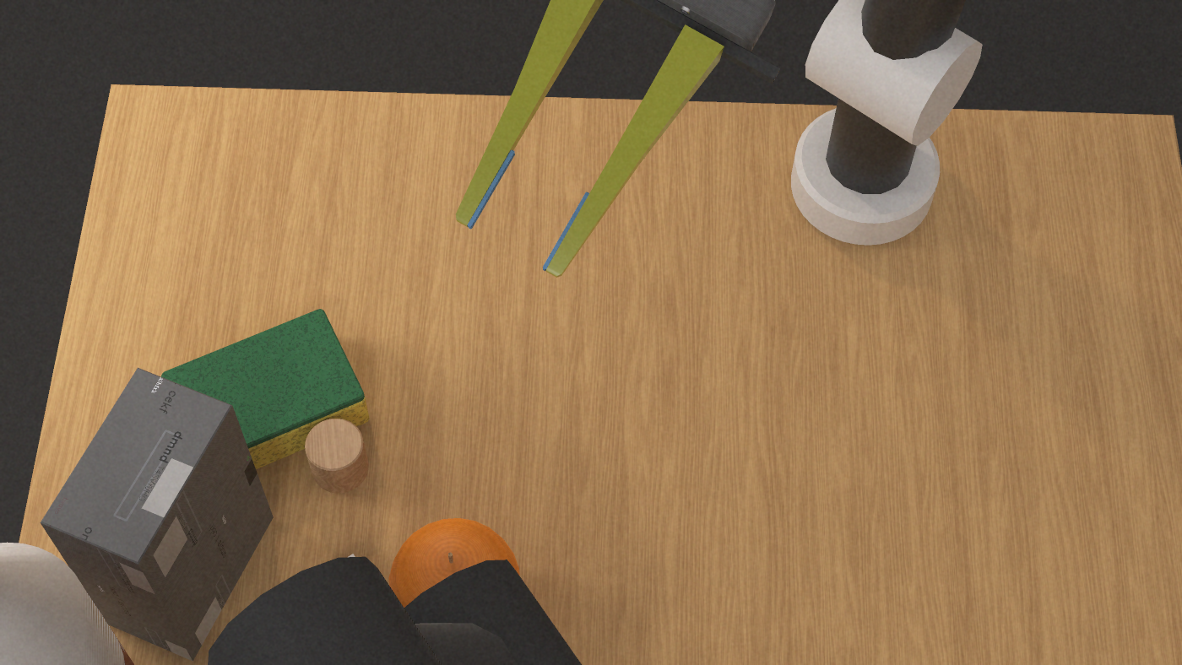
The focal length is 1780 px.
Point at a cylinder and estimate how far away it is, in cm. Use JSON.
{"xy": [337, 456], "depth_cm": 108.9}
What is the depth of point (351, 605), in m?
0.75
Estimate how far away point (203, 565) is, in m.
1.02
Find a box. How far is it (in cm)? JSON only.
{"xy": [161, 513], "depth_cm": 94.0}
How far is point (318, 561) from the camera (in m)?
1.09
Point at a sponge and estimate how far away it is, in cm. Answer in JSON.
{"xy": [280, 384], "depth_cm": 111.1}
